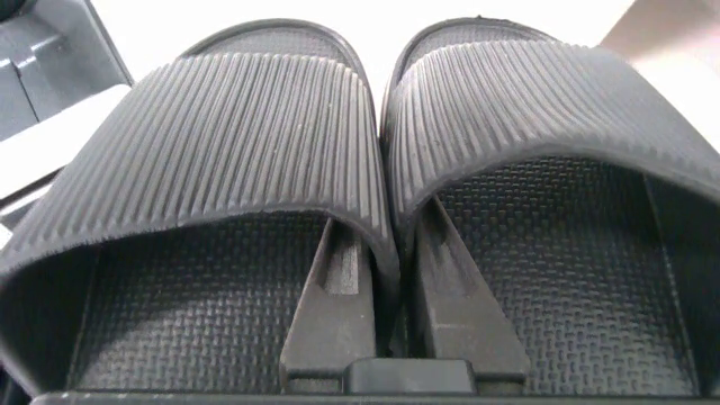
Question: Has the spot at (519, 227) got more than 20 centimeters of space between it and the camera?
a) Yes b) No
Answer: b

